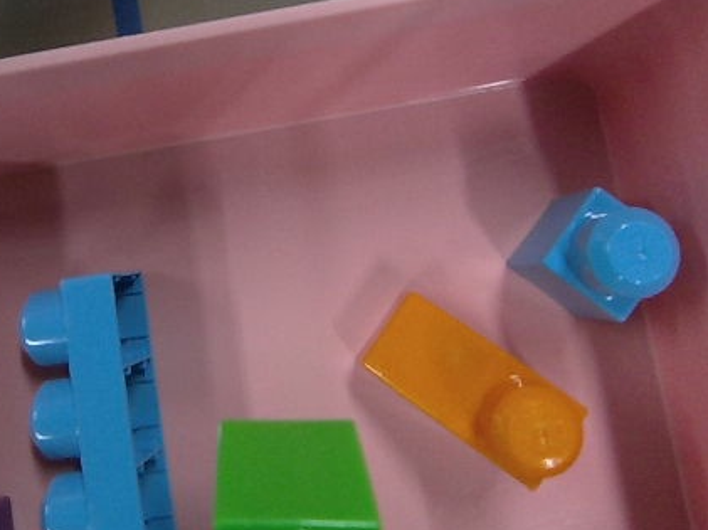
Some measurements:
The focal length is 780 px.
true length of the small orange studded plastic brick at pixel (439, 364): 7 cm.
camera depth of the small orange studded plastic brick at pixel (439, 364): 25 cm.
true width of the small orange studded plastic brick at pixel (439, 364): 3 cm.
